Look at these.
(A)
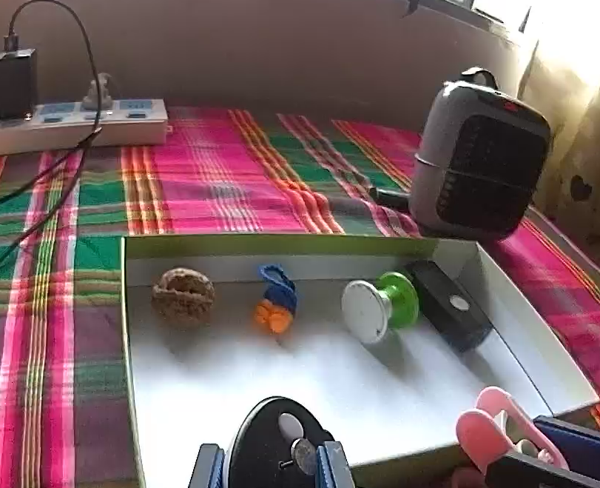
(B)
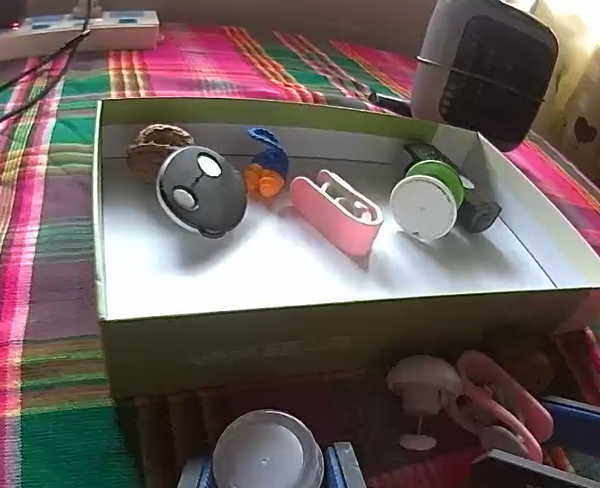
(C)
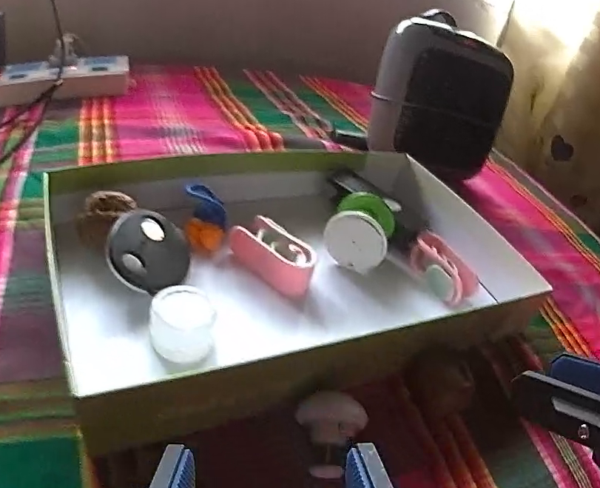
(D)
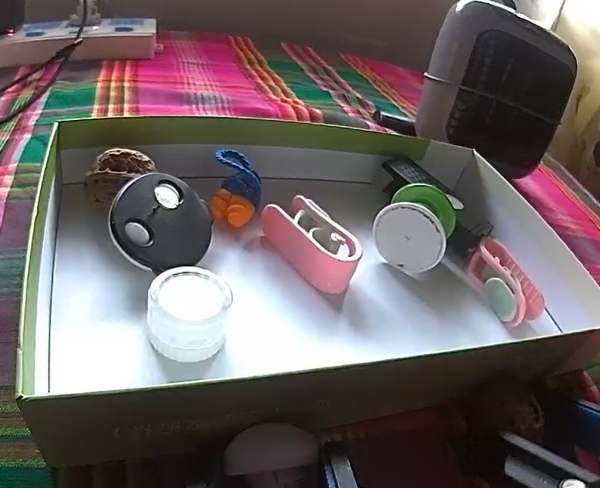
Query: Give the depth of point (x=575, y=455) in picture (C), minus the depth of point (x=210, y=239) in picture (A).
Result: -6.4 centimeters
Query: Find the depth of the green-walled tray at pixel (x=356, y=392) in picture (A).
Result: 21.9 centimeters
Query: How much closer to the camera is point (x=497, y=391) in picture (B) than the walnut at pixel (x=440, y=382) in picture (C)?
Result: 2.7 centimeters
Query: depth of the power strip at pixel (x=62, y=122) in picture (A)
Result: 38.0 centimeters
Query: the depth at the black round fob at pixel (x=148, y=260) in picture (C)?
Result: 19.7 centimeters
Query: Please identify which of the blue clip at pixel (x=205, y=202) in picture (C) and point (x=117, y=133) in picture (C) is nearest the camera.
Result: the blue clip at pixel (x=205, y=202) in picture (C)
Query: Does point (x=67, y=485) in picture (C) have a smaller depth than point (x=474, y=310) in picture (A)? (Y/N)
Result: Y
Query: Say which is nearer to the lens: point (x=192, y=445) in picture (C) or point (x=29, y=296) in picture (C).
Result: point (x=192, y=445) in picture (C)
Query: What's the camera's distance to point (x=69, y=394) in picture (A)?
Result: 17.9 centimeters
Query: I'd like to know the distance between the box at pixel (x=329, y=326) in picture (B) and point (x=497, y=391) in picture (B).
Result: 7.0 centimeters
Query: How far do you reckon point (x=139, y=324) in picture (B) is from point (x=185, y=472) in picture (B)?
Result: 3.8 centimeters
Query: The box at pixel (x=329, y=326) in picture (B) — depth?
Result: 13.1 centimeters
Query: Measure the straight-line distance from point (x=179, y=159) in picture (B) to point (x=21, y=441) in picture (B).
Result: 12.5 centimeters
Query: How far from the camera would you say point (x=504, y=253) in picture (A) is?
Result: 40.0 centimeters
